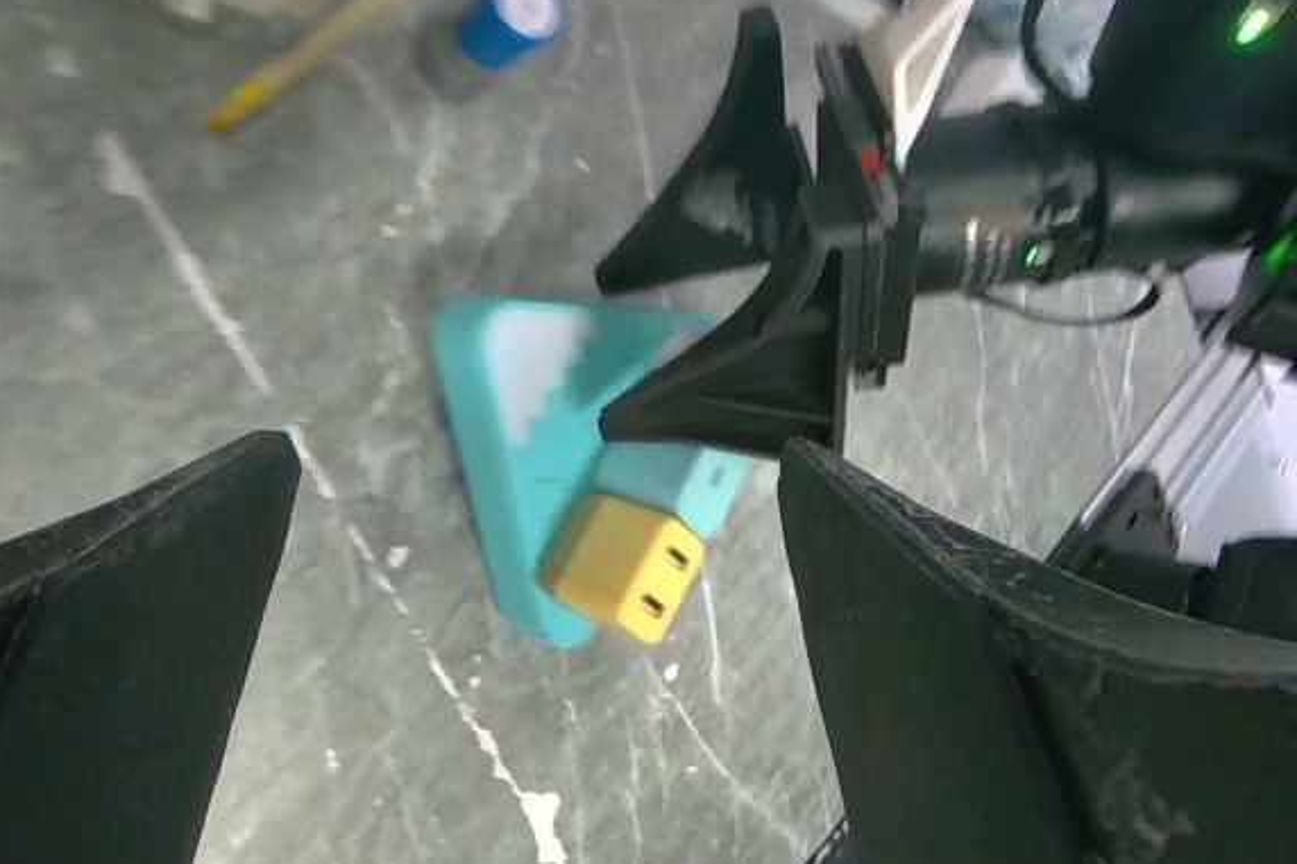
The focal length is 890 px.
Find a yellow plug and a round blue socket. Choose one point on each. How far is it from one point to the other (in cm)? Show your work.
Yellow plug: pixel (624, 563), depth ≈ 29.7 cm
Round blue socket: pixel (518, 14), depth ≈ 29.2 cm
Difference in the image plane ≈ 18.6 cm
Depth difference = 29.7 − 29.2 = 0.5 cm
Straight-line distance = √(difference in the image plane² + depth difference²) = √(18.6² + 0.5²) = 18.6 cm
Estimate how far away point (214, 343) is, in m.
0.300
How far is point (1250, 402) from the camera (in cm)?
69.4
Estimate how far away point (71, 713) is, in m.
0.085
